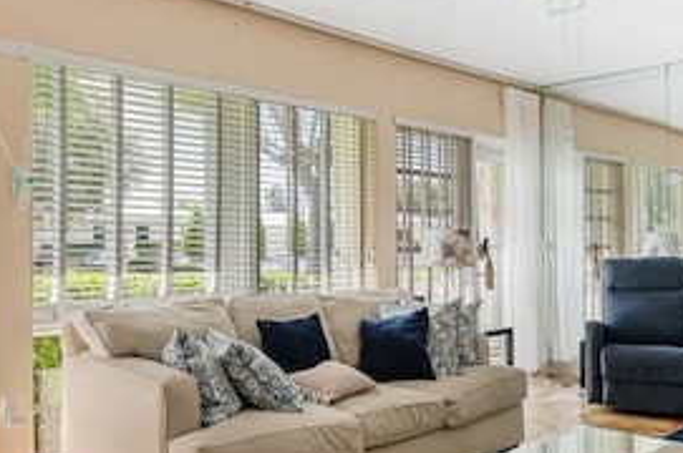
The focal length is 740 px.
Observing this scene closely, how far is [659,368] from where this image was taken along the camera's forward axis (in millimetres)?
5320

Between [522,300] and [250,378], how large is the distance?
410 centimetres

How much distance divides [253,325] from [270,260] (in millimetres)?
899

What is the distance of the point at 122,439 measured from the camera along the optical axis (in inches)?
113

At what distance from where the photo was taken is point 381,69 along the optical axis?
548 centimetres

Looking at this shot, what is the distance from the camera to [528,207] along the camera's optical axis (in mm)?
6782

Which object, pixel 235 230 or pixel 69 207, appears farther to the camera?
pixel 235 230

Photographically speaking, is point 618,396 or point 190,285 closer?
point 190,285

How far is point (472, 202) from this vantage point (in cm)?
649

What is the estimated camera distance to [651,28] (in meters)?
5.30

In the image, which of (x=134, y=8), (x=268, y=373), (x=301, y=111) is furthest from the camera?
(x=301, y=111)

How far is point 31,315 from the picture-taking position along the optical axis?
3.29m

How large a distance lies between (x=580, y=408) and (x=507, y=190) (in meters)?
2.01

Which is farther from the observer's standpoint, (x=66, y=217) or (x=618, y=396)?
(x=618, y=396)

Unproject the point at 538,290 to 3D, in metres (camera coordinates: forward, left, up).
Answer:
(6.81, -1.63, -0.55)

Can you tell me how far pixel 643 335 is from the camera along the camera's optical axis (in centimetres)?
573

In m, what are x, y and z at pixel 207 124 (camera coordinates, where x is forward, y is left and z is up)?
(4.19, 0.78, 0.59)

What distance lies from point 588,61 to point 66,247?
14.6 ft

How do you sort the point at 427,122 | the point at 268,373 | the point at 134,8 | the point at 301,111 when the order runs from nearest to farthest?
the point at 268,373 < the point at 134,8 < the point at 301,111 < the point at 427,122

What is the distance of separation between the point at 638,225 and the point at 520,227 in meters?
0.92

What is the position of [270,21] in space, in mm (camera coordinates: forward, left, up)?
(4586, 461, 1281)

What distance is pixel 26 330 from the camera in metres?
3.24

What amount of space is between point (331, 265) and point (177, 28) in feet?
6.09
